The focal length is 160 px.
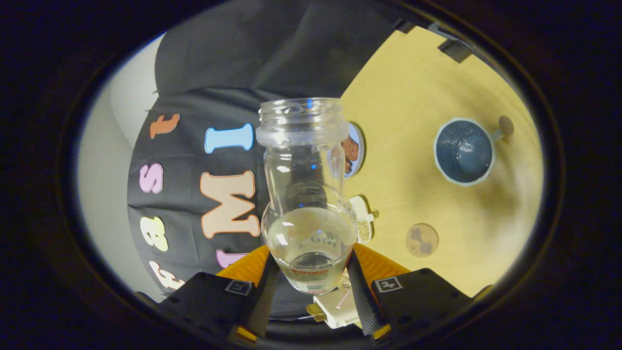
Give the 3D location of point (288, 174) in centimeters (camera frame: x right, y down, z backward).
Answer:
(-1.2, -0.3, -7.3)

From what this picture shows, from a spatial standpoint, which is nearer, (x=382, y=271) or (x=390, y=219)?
(x=382, y=271)

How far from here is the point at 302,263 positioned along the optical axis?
8.5cm

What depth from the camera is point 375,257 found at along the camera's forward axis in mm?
100

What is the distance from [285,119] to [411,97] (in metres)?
0.382

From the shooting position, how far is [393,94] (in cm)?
33.1

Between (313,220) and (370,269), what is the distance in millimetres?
57

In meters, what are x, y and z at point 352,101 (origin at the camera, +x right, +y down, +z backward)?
(0.140, -0.342, -0.515)

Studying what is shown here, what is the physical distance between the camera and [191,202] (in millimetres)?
611

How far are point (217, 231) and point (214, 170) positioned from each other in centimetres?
33.6

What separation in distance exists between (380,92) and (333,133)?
0.456 metres

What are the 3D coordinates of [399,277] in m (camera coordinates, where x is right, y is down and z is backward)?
(0.048, 0.063, -0.065)

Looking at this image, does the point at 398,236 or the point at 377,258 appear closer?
the point at 377,258

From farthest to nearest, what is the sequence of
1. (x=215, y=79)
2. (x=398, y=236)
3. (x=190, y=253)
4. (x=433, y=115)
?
1. (x=215, y=79)
2. (x=190, y=253)
3. (x=398, y=236)
4. (x=433, y=115)

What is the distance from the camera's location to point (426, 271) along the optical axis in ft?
0.203

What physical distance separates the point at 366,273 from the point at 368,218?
351 millimetres

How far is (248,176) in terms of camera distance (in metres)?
0.708

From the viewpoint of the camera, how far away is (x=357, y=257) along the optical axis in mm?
104

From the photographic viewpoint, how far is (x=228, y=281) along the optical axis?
0.063 metres

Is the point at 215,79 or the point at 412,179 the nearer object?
the point at 412,179

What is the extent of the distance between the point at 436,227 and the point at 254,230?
67.7cm

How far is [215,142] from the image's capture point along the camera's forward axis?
719 mm

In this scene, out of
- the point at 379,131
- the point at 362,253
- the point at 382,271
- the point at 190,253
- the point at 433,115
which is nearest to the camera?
the point at 382,271
